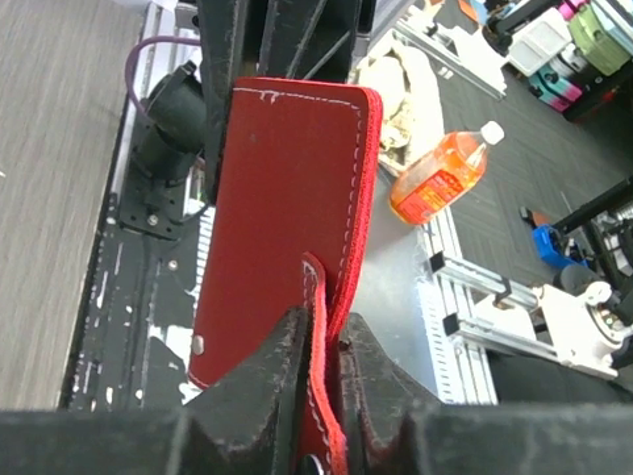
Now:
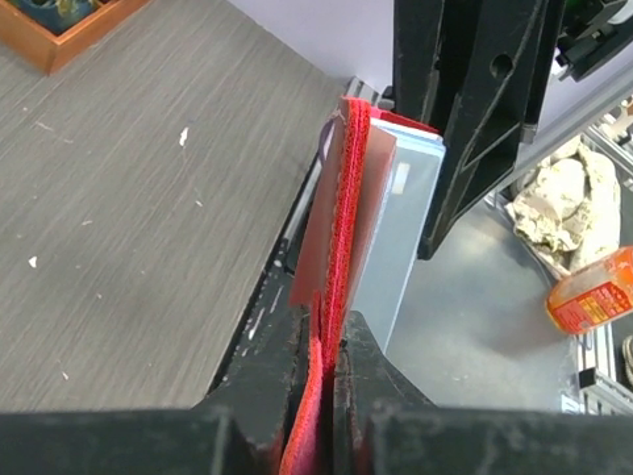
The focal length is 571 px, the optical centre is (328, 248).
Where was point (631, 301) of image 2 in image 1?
[462, 183]
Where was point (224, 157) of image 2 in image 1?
[18, 115]
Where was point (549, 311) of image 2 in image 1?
[393, 207]
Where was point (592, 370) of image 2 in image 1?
[441, 253]
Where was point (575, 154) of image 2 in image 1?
[390, 51]
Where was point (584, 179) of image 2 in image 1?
[403, 75]
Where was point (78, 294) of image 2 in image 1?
out of view
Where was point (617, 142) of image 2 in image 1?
[427, 33]
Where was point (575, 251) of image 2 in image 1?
[406, 146]
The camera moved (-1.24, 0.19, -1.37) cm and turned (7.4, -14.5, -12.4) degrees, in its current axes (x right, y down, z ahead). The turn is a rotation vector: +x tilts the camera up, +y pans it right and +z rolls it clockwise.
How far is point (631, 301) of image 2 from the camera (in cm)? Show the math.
Same point in image 1: (462, 183)
Lens distortion: small
Without the rotation = (462, 183) rotated by (-7.4, 14.5, 12.4) degrees = (630, 304)
Shift in y = 304 − 301 = 3 px, too small to triangulate
Depth ≈ 79.0 cm
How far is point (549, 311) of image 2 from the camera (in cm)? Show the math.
Same point in image 1: (393, 207)
Lens distortion: small
Without the rotation = (393, 207) rotated by (-7.4, 14.5, 12.4) degrees = (546, 313)
Shift in x = 546 − 549 = -3 px, too small to triangulate
Depth ≈ 88.7 cm
